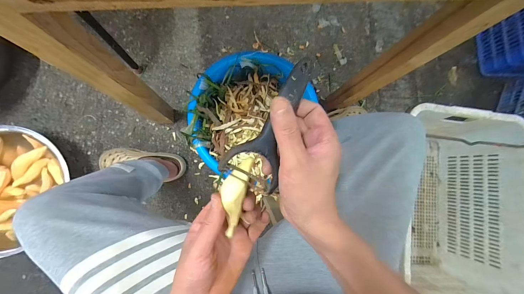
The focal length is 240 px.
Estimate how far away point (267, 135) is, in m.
0.234
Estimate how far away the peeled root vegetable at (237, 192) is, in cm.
25.8
